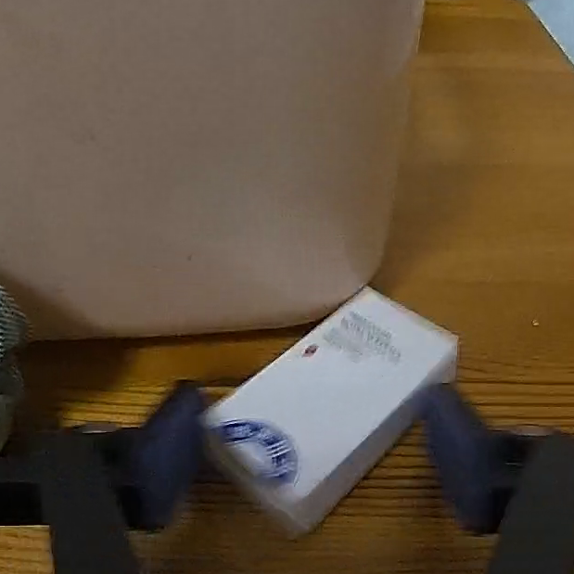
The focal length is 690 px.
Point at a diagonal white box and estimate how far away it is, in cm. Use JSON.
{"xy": [334, 411], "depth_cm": 15.0}
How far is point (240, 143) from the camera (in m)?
0.13
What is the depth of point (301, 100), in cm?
12.7
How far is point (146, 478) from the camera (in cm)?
9.1
